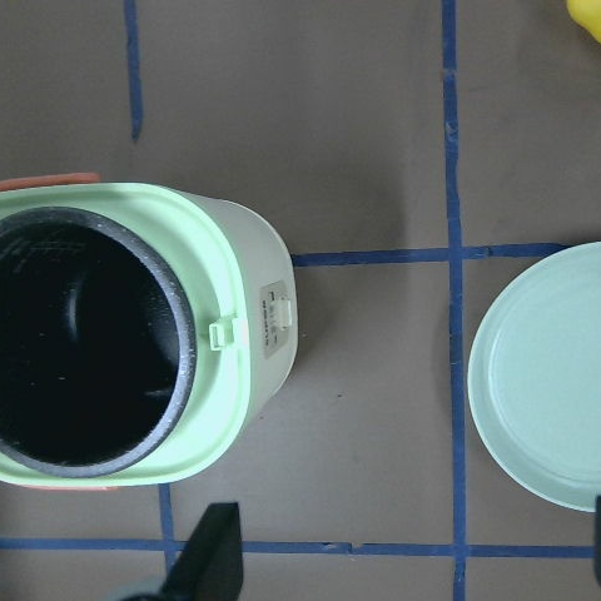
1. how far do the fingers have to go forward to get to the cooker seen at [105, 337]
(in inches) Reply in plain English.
Measured along the approach axis, the fingertips are short of the cooker seen at [105, 337] by 10.0 in.
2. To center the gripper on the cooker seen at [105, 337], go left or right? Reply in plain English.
Compared with the jaws, the cooker seen at [105, 337] is off to the left.
